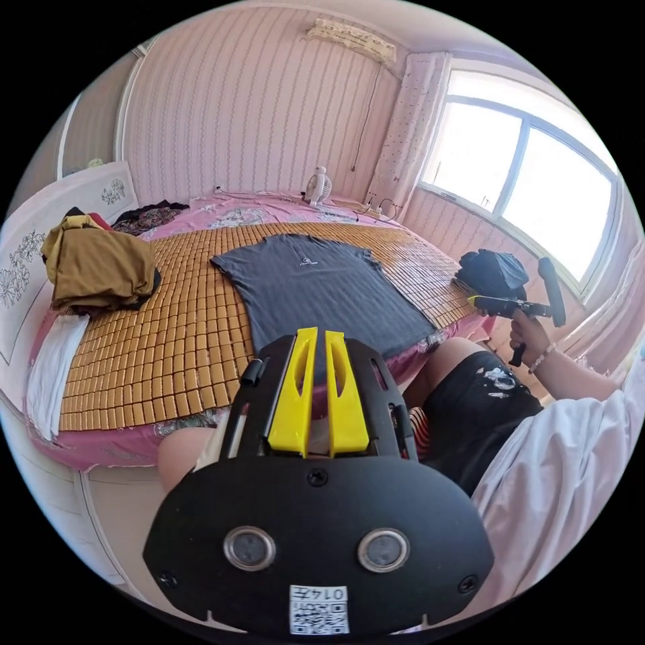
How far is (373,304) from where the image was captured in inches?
20.11

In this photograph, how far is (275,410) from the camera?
0.233 feet

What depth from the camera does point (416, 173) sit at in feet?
4.50

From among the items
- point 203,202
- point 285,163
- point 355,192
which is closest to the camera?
point 203,202

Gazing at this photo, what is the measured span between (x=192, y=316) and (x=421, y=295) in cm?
69.0

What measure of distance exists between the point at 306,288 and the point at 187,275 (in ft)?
1.21

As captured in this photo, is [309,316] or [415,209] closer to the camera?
[309,316]

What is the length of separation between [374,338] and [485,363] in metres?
0.26

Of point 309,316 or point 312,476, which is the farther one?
point 309,316

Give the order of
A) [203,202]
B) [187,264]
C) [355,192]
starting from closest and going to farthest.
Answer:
[187,264] < [203,202] < [355,192]

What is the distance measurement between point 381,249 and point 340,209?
0.72 meters

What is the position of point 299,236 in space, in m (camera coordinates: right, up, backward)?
(-0.111, 0.392, -0.757)

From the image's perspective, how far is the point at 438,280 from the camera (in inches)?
29.15

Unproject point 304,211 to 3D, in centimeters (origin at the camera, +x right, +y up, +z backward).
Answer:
(-13.9, 77.2, -111.2)

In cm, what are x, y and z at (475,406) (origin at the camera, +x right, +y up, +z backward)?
(26.0, -13.5, -24.8)

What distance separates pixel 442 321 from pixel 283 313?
0.48 metres

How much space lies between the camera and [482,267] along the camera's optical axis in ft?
2.04

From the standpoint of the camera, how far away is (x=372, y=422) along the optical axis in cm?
6.7

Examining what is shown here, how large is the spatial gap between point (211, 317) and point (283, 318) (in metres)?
0.16

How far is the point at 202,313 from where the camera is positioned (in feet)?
1.25

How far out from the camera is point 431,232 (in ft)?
5.11

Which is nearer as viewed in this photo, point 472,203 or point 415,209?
point 472,203

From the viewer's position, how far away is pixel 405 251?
911mm
